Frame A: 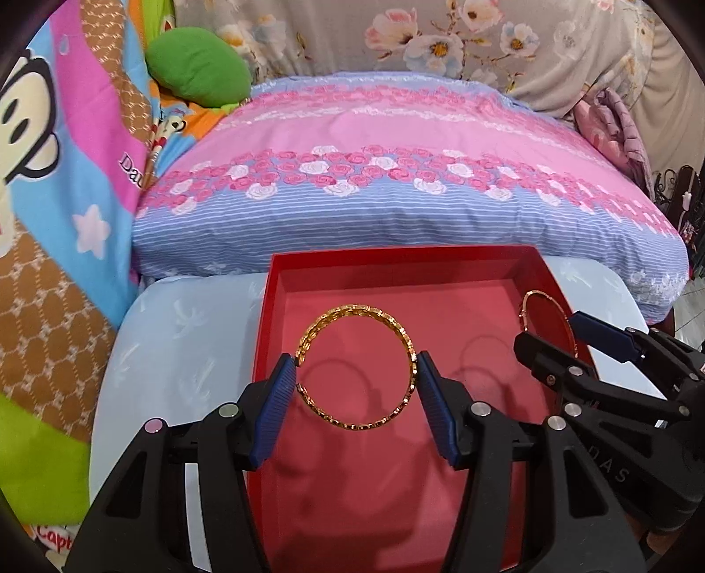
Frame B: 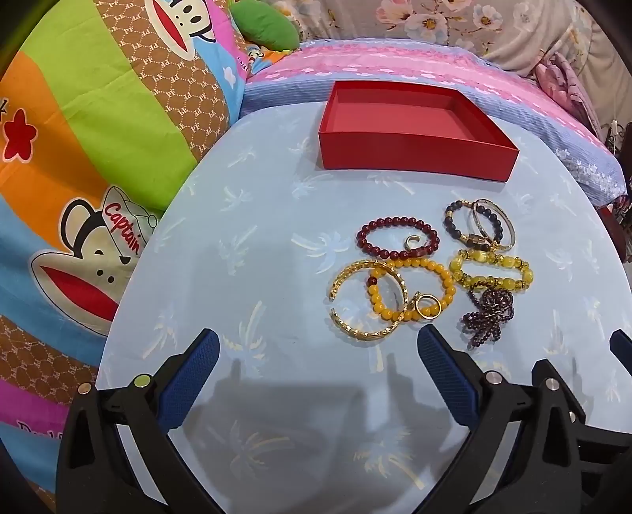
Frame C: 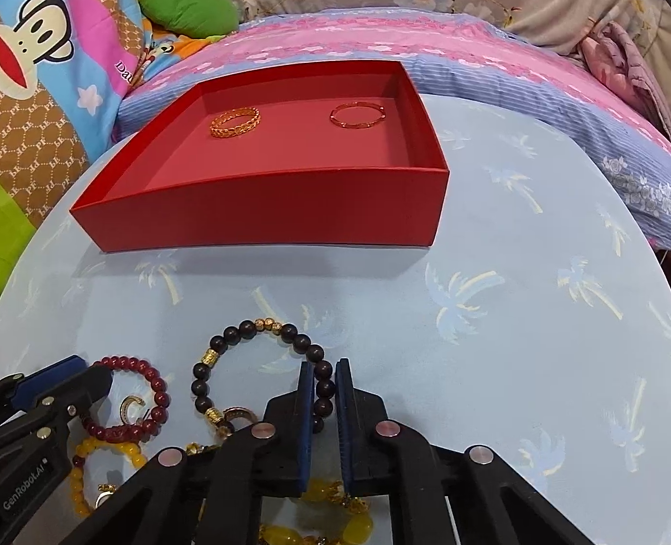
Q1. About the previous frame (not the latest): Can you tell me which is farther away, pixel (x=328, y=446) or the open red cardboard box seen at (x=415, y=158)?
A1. The open red cardboard box seen at (x=415, y=158).

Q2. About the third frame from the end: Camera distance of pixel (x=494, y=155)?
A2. 36.9cm.

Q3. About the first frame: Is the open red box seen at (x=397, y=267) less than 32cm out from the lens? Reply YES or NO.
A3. YES.

